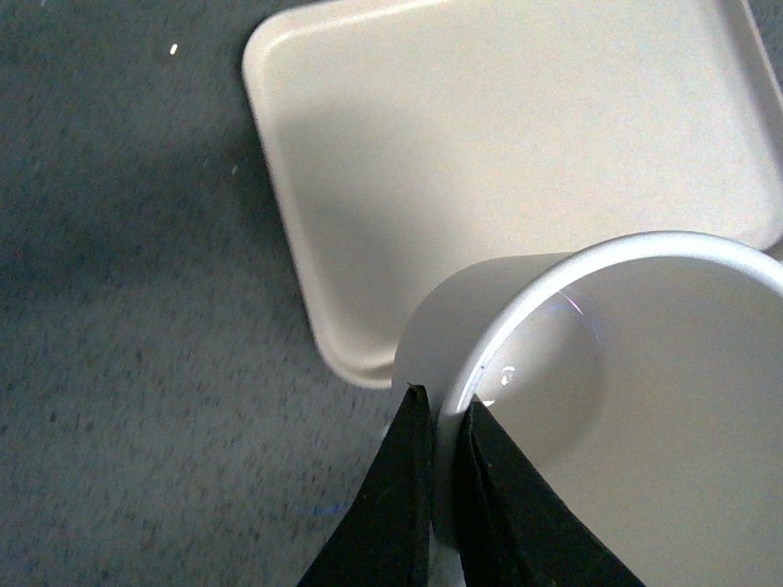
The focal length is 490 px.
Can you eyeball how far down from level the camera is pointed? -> 79 deg
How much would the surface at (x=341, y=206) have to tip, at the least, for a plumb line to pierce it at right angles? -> 0 deg
